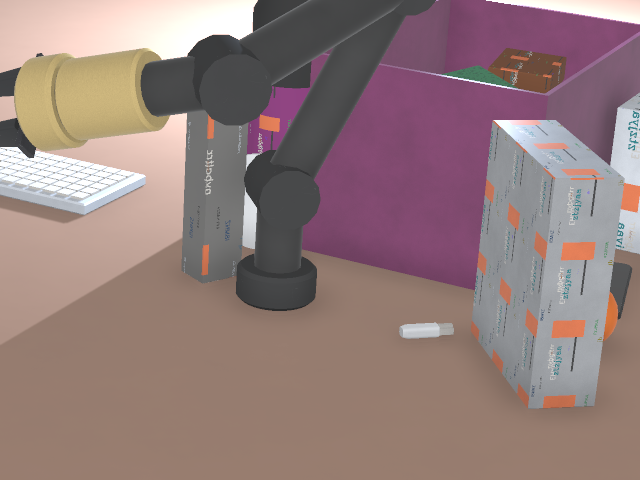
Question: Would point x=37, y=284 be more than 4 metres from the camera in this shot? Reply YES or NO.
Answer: NO

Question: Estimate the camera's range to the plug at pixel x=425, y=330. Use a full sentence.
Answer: Measured from the camera, the plug at pixel x=425, y=330 is 1.59 metres away.

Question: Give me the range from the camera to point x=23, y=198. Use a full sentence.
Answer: Point x=23, y=198 is at a depth of 1.89 metres.

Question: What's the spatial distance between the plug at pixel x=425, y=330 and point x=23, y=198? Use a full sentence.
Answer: The straight-line distance between the plug at pixel x=425, y=330 and point x=23, y=198 is 0.55 metres.

